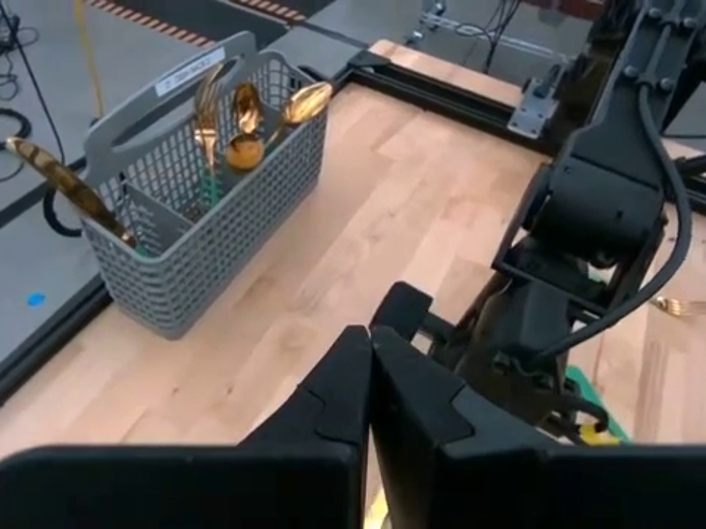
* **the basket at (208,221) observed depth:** 42.6 cm
